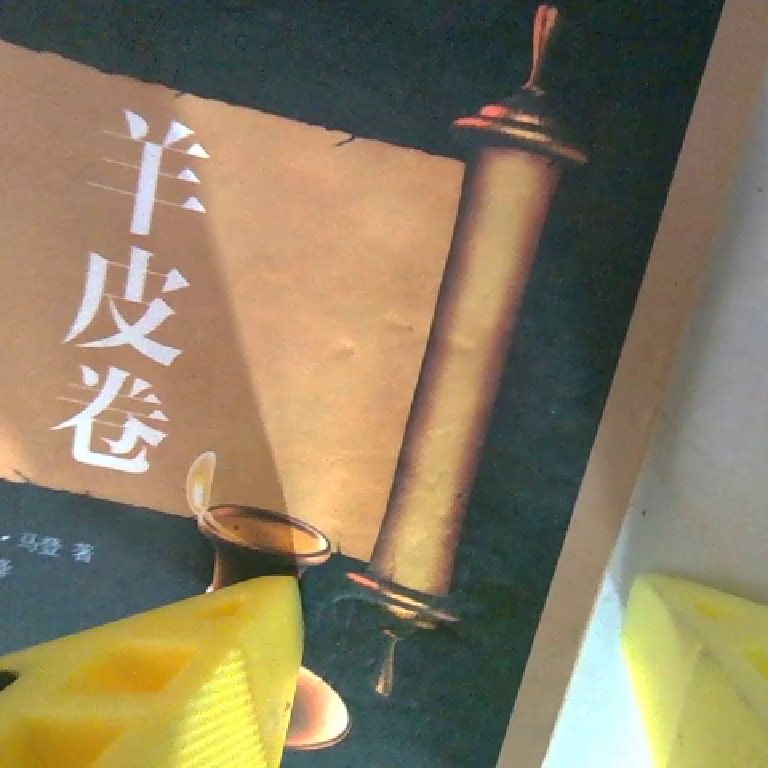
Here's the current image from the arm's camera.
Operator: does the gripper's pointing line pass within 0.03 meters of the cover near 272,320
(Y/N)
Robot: N.
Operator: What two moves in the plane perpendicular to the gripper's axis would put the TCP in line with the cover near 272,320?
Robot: Move the gripper 0.027 meters left and 0.042 meters up.
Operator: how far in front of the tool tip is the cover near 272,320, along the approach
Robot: About 1 centimeter.
